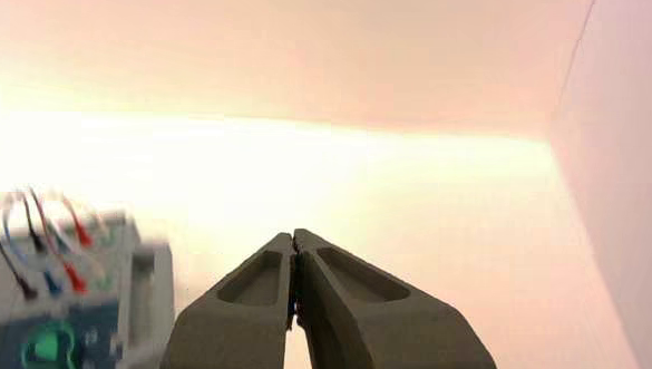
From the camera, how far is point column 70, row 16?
64.1 centimetres.
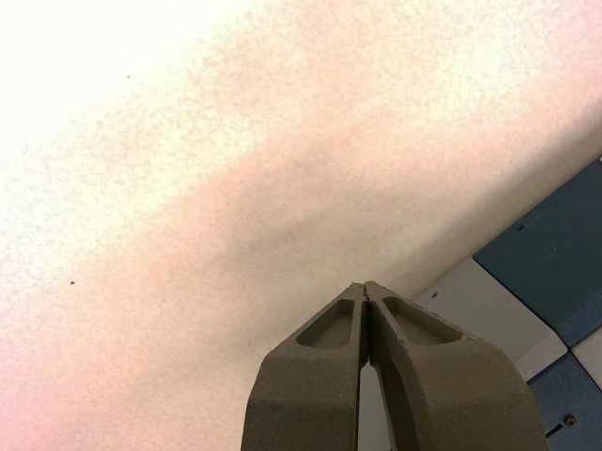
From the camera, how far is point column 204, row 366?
23.5 centimetres.
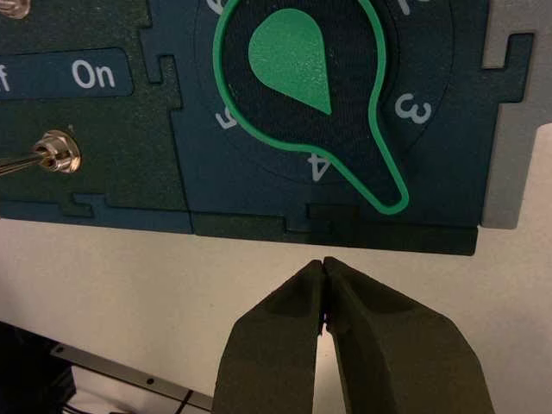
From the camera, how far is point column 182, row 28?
9.5 centimetres.
